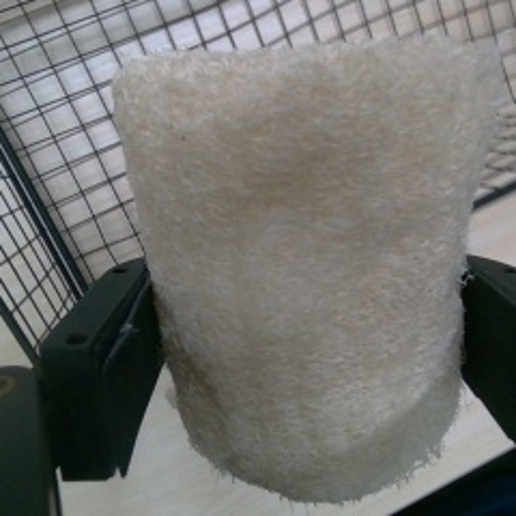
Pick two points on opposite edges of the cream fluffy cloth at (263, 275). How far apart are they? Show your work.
Physical size ≈ 5.1 cm
Edge pixels: (153, 282), (462, 265)
Apparent size = √((462 − 153)² + (282 − 265)²) = 309 px
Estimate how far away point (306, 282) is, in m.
0.068
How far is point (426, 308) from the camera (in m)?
0.074
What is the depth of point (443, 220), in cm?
6.8
